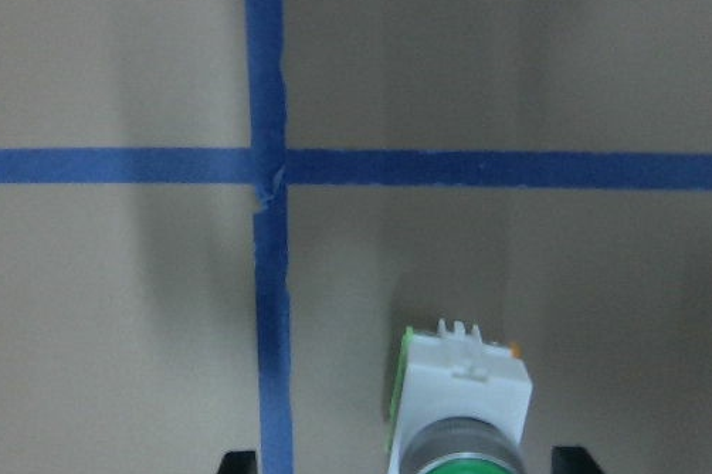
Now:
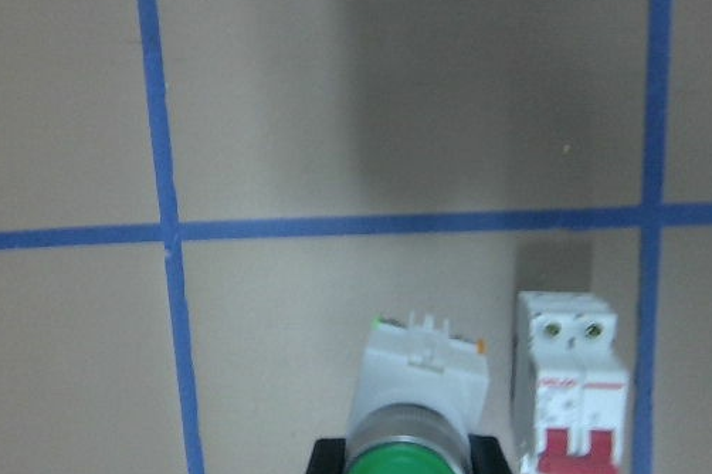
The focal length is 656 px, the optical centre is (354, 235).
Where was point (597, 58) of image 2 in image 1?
out of view
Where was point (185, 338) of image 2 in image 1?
[275, 359]
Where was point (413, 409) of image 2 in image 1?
moved
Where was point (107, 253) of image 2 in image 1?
[141, 200]
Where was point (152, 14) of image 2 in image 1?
out of view
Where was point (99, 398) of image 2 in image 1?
[114, 454]
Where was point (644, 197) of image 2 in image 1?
out of view
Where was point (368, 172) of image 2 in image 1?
[656, 70]
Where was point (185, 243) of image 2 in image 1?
[291, 185]
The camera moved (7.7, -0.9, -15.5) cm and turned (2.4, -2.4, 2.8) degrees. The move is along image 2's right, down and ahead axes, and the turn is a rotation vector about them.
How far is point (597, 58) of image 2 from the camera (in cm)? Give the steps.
Same point in image 1: out of view, so can't triangulate
Depth by eye ≈ 30.3 cm
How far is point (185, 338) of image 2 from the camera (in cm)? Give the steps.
Same point in image 1: (275, 359)
Lens distortion: small
With the camera's turn undone = (275, 359) rotated by (-2.4, 2.4, -2.8) degrees = (309, 390)
Disparity in x = 309 − 185 = 124 px
Pixels from centre = 309 − 354 = -45 px
Depth = (focal length × move right − pixels from centre × move ahead) ÷ disparity = (656 × 7.7 − (-45) × (-15.5)) ÷ 124 = (5051.2 − 697.5) ÷ 124 = 4353.7 ÷ 124 = 35.1 cm
